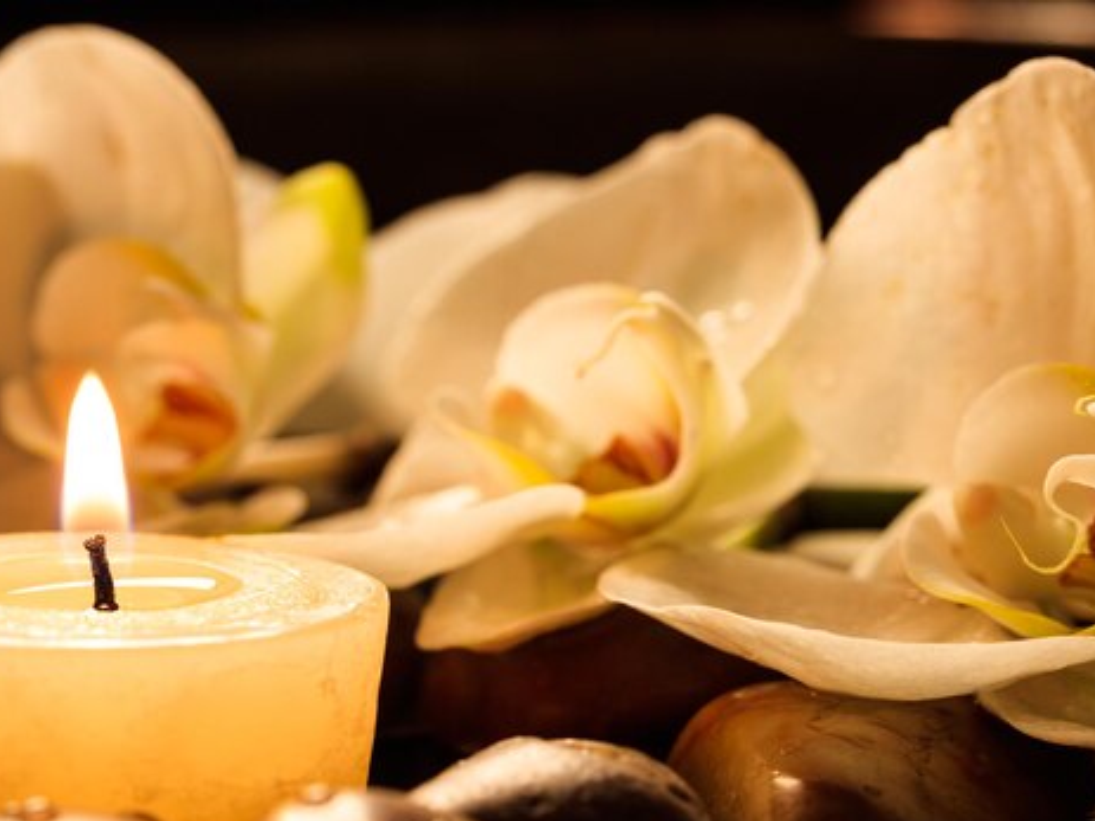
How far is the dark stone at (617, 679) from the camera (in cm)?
33.3
